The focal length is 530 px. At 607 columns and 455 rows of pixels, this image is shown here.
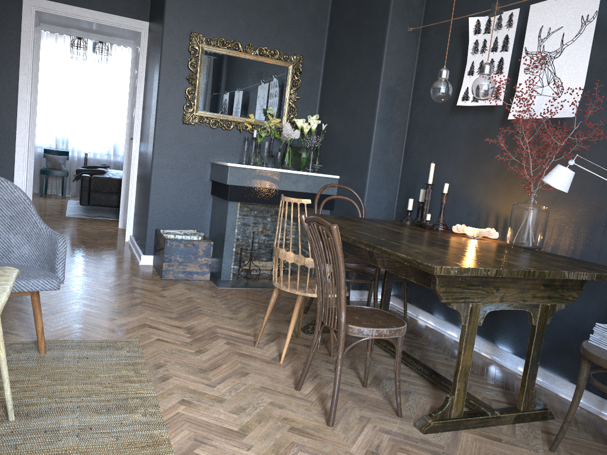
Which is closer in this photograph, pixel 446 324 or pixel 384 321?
pixel 384 321

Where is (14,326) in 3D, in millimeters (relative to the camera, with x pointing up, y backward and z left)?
(-476, -2769, 1522)

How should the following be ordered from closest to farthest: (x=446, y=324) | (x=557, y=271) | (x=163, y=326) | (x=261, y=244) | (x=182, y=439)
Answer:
(x=182, y=439)
(x=557, y=271)
(x=163, y=326)
(x=446, y=324)
(x=261, y=244)

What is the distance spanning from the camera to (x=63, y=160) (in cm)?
916

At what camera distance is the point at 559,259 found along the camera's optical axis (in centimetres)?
244

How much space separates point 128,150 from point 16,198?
410cm

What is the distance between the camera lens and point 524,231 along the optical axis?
265cm

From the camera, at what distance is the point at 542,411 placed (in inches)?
93.6

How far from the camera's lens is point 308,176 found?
446cm

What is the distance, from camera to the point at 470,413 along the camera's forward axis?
7.39 feet

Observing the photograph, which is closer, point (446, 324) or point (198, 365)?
point (198, 365)

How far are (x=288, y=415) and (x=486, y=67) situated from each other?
183 centimetres

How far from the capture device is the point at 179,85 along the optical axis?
14.8 feet

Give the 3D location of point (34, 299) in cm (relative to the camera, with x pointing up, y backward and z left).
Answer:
(-29, -238, 122)

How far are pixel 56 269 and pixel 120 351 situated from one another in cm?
52

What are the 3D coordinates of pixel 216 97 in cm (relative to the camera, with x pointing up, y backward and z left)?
(122, -463, 76)

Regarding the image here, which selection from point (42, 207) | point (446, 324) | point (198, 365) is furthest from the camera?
point (42, 207)

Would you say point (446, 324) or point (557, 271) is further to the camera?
point (446, 324)

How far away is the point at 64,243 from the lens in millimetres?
2355

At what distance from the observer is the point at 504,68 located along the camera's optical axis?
3.14 meters

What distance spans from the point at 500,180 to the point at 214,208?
247cm

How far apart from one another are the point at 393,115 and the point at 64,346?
2851mm

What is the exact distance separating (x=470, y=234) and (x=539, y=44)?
3.67 feet
